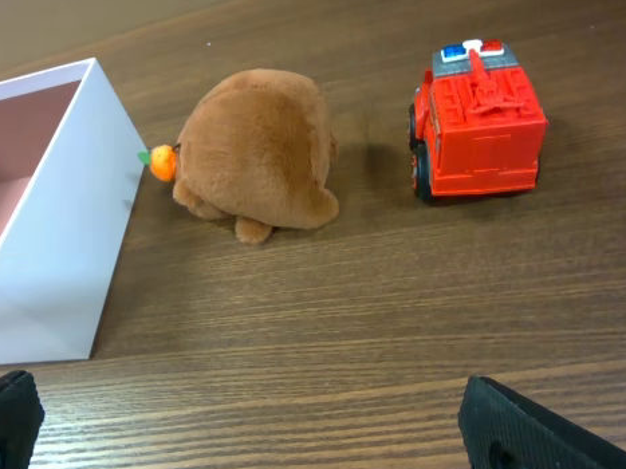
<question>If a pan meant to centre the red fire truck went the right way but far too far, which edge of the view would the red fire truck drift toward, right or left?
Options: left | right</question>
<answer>left</answer>
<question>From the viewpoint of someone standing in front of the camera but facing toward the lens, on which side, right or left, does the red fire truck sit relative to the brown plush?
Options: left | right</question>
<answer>left</answer>
